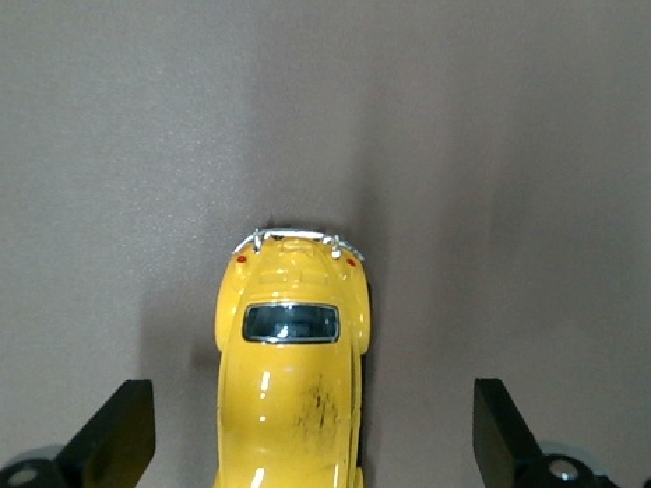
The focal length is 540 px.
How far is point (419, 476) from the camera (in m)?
0.178
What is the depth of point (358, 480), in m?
0.164
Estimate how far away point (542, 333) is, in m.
0.178
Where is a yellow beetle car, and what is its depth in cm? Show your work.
Position in the image: (294, 297)
Opposite edges: (219, 370), (360, 374)
Size in pixels = √((360 - 219)² + (374 - 370)²) = 141 px
True size ≈ 3.8 cm
Distance = focal length × true size / size in pixels = 540 × 3.8 / 141 = 14.6 cm
